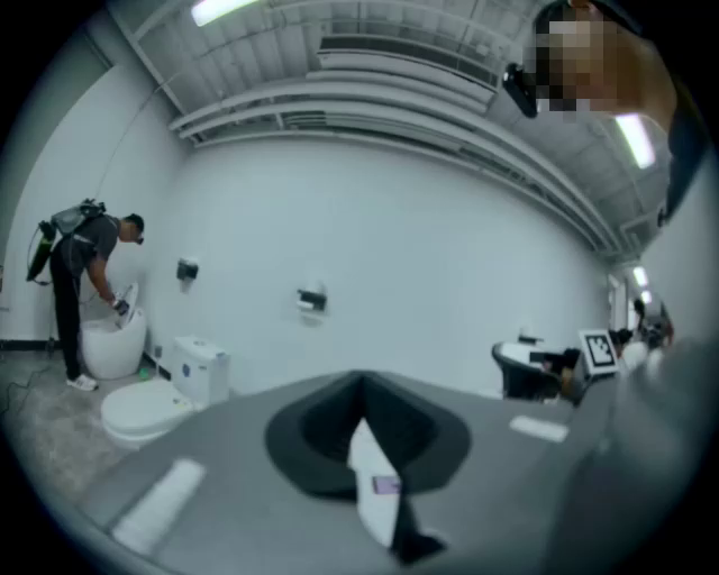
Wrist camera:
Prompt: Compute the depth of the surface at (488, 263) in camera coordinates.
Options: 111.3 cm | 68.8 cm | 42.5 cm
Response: 111.3 cm

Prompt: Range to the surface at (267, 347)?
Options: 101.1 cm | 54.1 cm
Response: 101.1 cm

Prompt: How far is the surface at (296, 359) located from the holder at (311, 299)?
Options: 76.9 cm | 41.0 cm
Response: 41.0 cm

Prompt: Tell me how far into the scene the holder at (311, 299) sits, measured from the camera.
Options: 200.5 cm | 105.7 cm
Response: 105.7 cm

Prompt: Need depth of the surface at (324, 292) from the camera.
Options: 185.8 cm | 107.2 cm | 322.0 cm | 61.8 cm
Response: 107.2 cm

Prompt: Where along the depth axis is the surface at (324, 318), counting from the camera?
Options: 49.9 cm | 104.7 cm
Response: 104.7 cm

